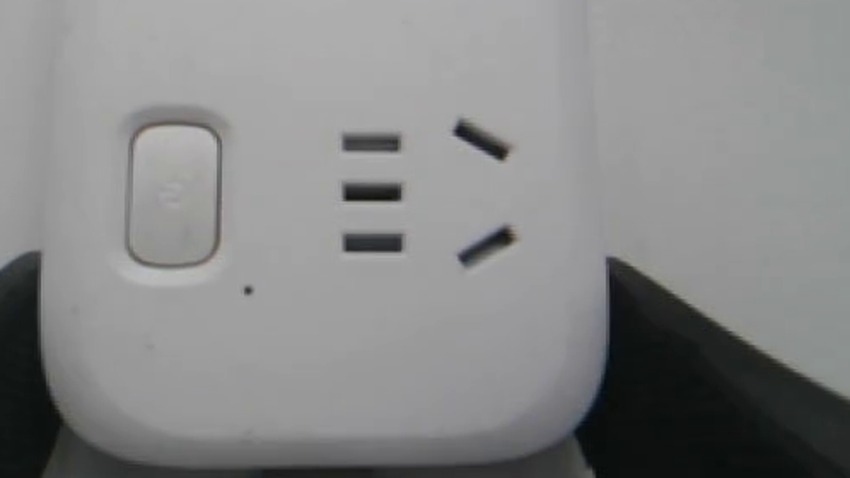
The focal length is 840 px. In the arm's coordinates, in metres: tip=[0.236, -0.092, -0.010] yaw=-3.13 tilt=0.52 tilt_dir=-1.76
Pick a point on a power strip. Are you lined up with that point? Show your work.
Power strip: pixel (325, 253)
Going straight down, the gripper lands at: (327, 353)
Error right in the picture ≈ -0.004 m
Error up in the picture ≈ 0.014 m
Picture right, in the arm's axes = (cos(yaw), sin(yaw)) = (cos(-3.13), sin(-3.13)) = (-1.000, -0.012)
Picture up, in the arm's axes = (-sin(yaw), cos(yaw)) = (0.012, -1.000)
Move = error right × picture right + error up × picture up = -0.004 × (-1.000, -0.012) + 0.014 × (0.012, -1.000) = (0.004, -0.014) m
Target = tip + move = (0.236, -0.092) + (0.004, -0.014) = (0.240, -0.106) m
Distance to move = √(0.004² + (-0.014)²) = 0.015 m
Lined up (within 0.02 m)? 0.015 < 0.02, so yes
